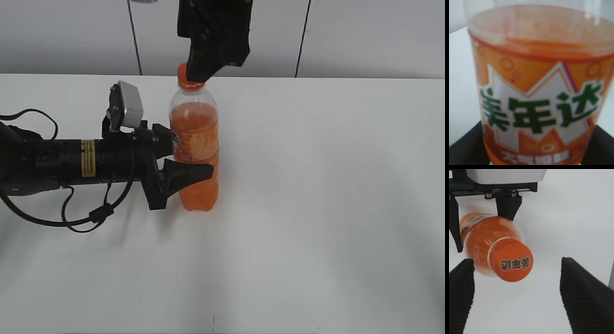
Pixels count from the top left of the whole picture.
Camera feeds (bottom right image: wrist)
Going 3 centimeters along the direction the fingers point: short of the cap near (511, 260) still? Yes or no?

no

